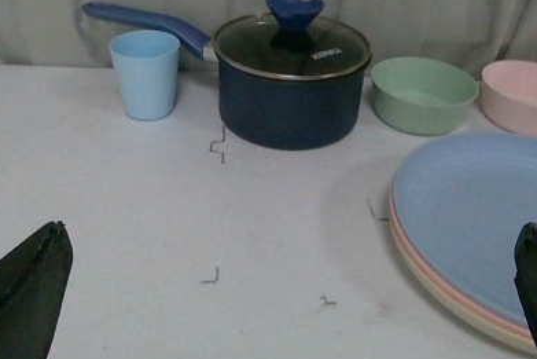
Query: Measure the gap from the fingertips to the dark blue lidded saucepan at (290, 84). Roughly is fine.
Result: 43 centimeters
